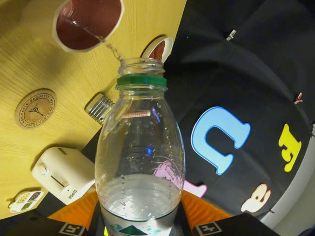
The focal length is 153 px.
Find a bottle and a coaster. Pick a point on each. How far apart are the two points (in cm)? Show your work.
Bottle: at (139, 157), depth ≈ 8.7 cm
Coaster: at (36, 108), depth ≈ 24.3 cm
Gap in the image plane ≈ 20.7 cm
Depth gap = 24.3 - 8.7 = 15.6 cm
Straight-line distance = sqrt(gap in the image plane^2 + depth gap^2) = sqrt(20.7^2 + 15.6^2) = 25.9 cm
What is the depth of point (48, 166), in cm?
31.5
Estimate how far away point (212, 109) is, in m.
0.692
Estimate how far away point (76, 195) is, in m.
0.307
